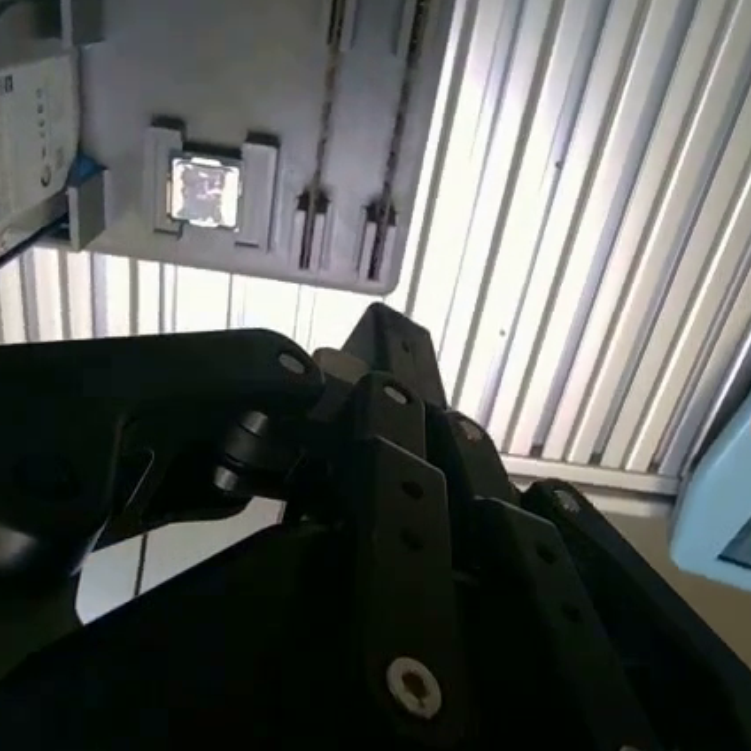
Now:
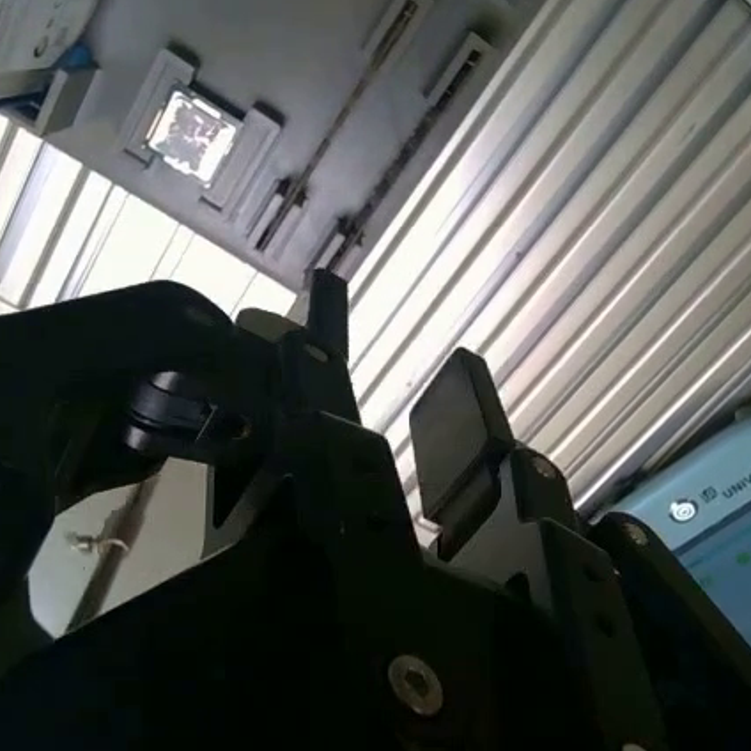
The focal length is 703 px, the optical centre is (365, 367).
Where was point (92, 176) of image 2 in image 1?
[141, 264]
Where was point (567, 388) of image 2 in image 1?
[666, 273]
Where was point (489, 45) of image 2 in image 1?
out of view
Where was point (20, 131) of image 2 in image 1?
[68, 255]
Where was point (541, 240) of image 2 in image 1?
[574, 138]
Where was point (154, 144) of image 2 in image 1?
[176, 213]
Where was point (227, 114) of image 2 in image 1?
[225, 158]
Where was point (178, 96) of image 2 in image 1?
[177, 163]
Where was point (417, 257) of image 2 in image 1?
[457, 210]
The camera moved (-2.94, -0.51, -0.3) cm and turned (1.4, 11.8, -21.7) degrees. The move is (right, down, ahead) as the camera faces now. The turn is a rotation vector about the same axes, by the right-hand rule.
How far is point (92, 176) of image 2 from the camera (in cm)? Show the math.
Match in image 1: (141, 264)
Lens distortion: small
Without the rotation = (141, 264) rotated by (-1.4, -11.8, 21.7) degrees = (31, 163)
Disparity in x = 31 - 92 = -61 px
Pixels from centre = 31 - 365 = -334 px
Depth = (focal length * move right - pixels from centre * move ahead) / disparity = (703 * (-2.94) - (-334) * (-0.3)) / (-61) = (-2066.82 - 100.2) / (-61) = -2167.02 / (-61) = 35.5 cm
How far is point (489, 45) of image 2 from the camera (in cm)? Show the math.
Match in image 1: out of view, so can't triangulate
Depth by eye ~ 31.8 cm
